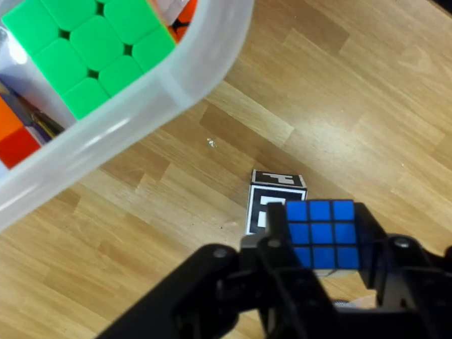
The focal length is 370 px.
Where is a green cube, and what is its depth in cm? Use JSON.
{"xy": [86, 96], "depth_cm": 16.1}
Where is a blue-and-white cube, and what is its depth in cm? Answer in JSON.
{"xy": [319, 218], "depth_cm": 15.5}
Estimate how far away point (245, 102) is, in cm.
40.2
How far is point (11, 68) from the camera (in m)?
0.215
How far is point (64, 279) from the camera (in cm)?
44.6
